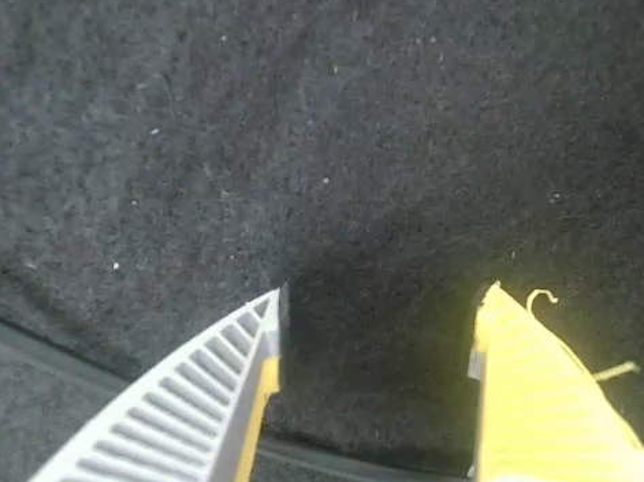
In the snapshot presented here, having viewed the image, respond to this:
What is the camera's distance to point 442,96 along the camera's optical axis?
4.48 inches

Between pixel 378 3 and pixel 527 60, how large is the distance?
29 millimetres

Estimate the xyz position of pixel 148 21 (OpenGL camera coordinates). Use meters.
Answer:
(-0.030, 0.038, -0.109)

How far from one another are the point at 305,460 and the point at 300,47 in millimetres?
86

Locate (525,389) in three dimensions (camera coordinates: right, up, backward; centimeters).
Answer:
(3.0, -2.2, -9.3)

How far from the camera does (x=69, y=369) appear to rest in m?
0.128

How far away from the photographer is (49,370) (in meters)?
0.129

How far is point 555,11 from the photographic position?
0.360ft

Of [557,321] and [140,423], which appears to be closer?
[140,423]

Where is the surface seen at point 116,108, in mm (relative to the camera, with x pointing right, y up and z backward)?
(-37, 24, -113)

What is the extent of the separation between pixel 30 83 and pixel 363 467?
102 mm

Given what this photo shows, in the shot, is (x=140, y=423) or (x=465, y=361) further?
(x=465, y=361)

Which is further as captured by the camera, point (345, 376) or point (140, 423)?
point (345, 376)

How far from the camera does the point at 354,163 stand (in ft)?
0.384

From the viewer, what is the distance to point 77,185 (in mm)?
117

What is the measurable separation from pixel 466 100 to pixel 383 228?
0.029 m

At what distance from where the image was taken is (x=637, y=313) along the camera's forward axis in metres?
0.128

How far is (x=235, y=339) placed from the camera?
105mm

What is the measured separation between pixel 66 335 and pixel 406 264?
6.9 cm

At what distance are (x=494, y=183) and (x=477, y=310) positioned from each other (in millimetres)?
25

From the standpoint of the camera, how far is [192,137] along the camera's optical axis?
0.378 feet
